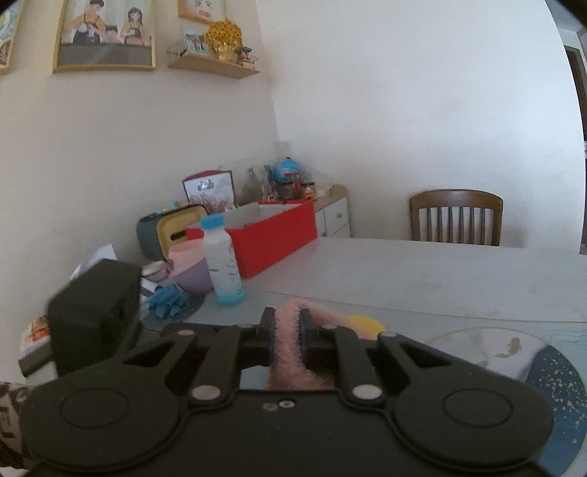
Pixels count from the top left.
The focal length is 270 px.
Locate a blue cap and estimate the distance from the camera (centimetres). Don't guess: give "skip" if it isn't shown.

(212, 222), 43cm

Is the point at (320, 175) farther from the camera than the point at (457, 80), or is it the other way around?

point at (320, 175)

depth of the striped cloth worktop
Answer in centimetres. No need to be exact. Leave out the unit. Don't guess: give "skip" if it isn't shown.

skip

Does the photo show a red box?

Yes

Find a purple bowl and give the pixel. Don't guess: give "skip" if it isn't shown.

(190, 275)

